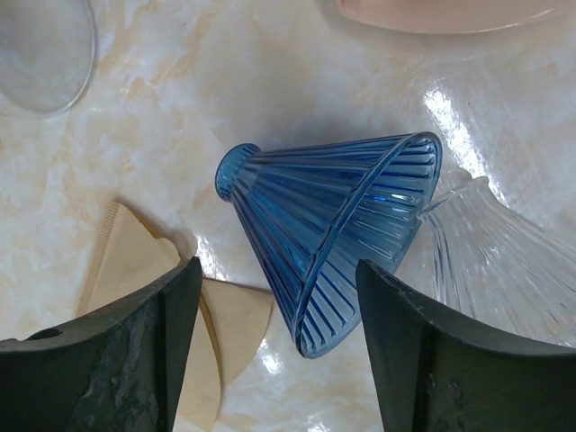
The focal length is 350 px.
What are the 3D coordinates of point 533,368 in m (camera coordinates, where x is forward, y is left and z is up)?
(0.046, -0.032, -0.020)

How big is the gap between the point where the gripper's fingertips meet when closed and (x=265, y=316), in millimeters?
63

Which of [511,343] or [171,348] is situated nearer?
[511,343]

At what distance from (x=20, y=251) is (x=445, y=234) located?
26.8 cm

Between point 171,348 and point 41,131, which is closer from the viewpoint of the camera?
point 171,348

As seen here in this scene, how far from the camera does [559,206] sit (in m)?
0.156

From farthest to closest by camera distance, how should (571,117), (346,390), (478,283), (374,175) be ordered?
(346,390) → (478,283) → (571,117) → (374,175)

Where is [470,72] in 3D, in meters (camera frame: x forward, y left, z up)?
(0.153, -0.080, 0.064)

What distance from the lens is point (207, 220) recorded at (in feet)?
0.652

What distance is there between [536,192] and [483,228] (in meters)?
0.027

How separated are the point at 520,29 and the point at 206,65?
143mm

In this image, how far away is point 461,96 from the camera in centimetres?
15.6

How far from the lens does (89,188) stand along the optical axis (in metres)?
0.213

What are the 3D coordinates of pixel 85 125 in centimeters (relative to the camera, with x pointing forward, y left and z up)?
(20.5, 11.8, 5.5)

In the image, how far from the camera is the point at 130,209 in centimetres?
20.8

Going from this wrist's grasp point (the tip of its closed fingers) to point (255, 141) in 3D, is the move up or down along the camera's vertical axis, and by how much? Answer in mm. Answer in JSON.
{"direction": "up", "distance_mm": 60}

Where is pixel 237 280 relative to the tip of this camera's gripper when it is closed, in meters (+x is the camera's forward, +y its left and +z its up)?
(0.053, 0.025, -0.015)

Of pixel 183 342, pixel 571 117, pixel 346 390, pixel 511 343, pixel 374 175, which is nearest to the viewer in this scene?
pixel 511 343

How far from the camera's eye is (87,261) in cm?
22.6

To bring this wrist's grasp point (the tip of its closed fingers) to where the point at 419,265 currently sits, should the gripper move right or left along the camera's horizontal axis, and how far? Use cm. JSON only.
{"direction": "right", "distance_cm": 7.0}

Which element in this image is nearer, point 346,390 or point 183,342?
point 183,342

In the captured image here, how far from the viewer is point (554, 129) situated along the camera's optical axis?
0.492 feet

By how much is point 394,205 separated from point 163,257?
0.131 metres

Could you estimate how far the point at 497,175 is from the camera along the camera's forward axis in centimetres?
15.9

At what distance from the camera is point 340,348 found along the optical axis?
196 mm

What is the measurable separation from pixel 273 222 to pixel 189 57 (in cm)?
11.2

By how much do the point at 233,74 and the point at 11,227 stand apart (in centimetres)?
18.7
